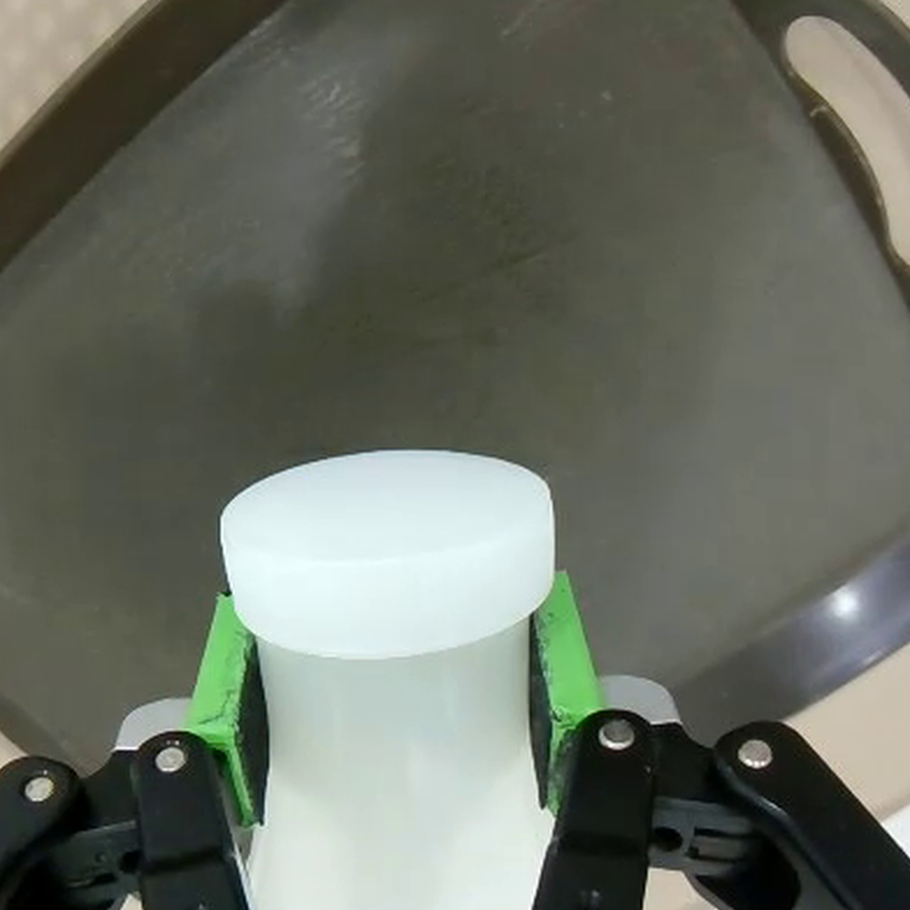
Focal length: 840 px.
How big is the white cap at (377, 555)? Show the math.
Actual size ≈ 4.7 cm
Edges: (228, 569), (554, 539)
Size in the image = sqrt((554 - 228)^2 + (569 - 539)^2) = 327 px
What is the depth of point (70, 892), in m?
0.093
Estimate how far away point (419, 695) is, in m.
0.114
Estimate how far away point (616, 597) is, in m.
0.267
